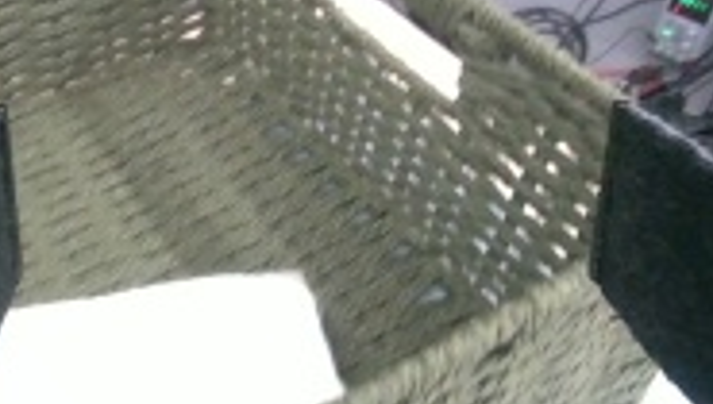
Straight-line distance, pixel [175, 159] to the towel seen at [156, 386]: 0.13 metres.
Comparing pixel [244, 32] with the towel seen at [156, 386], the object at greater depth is pixel [244, 32].
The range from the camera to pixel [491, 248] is 0.30 metres.
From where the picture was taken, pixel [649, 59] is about 1.55 metres away.
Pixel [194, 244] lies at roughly 0.33 metres from the camera.
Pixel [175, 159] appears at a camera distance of 0.36 metres.
